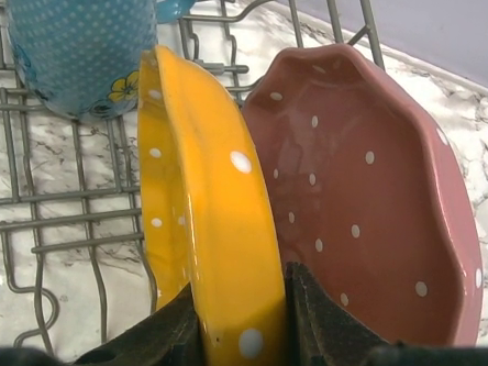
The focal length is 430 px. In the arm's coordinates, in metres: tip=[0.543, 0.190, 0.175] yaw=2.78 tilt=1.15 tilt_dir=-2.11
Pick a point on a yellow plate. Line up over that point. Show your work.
Yellow plate: pixel (206, 210)
Going straight down, the gripper lands at: (185, 300)
Gap right in the image ~ -0.028 m, after correcting for the viewing angle (in raw pixels, the point is right of the landing spot)
Gap up in the image ~ 0.011 m
Image right, in the arm's axes = (cos(yaw), sin(yaw)) = (cos(2.78), sin(2.78)) = (-0.935, 0.354)
Image up, in the arm's axes = (-sin(yaw), cos(yaw)) = (-0.354, -0.935)
Move = gap right * image right + gap up * image up = -0.028 * (-0.935, 0.354) + 0.011 * (-0.354, -0.935) = (0.022, -0.020) m
New position = tip + move = (0.543, 0.190) + (0.022, -0.020) = (0.565, 0.170) m
Length of the move = sqrt(0.022**2 + (-0.020)**2) = 0.030 m
Lined up already (within 0.02 m)? 0.030 >= 0.02, so no
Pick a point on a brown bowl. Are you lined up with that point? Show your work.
Brown bowl: pixel (373, 209)
Going straight down, the gripper lands at: (185, 300)
Gap right in the image ~ 0.052 m
Gap up in the image ~ 0.029 m
Image right, in the arm's axes = (cos(yaw), sin(yaw)) = (cos(2.78), sin(2.78)) = (-0.935, 0.354)
Image up, in the arm's axes = (-sin(yaw), cos(yaw)) = (-0.354, -0.935)
Move = gap right * image right + gap up * image up = 0.052 * (-0.935, 0.354) + 0.029 * (-0.354, -0.935) = (-0.059, -0.009) m
New position = tip + move = (0.543, 0.190) + (-0.059, -0.009) = (0.484, 0.181) m
Length of the move = sqrt((-0.059)**2 + (-0.009)**2) = 0.060 m
Lined up (within 0.02 m)? 0.060 >= 0.02, so no
